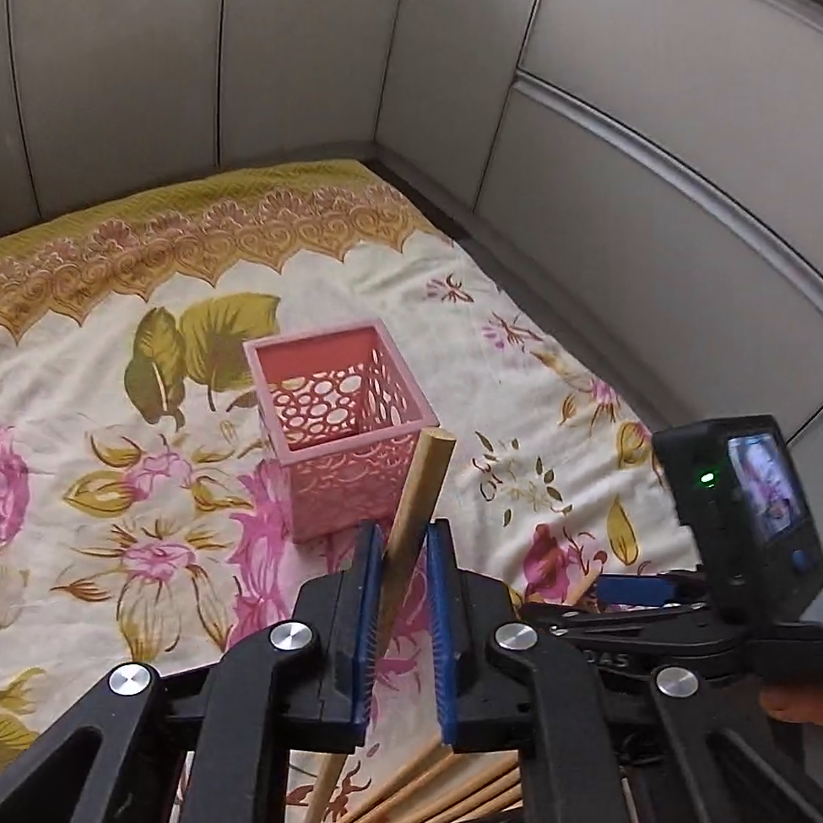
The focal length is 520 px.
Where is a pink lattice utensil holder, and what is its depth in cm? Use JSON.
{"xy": [344, 411], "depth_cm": 31.5}
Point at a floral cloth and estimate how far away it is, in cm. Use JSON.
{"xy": [62, 476], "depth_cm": 28.8}
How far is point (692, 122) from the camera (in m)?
0.572
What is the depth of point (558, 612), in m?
0.243
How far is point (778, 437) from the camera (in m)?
0.197
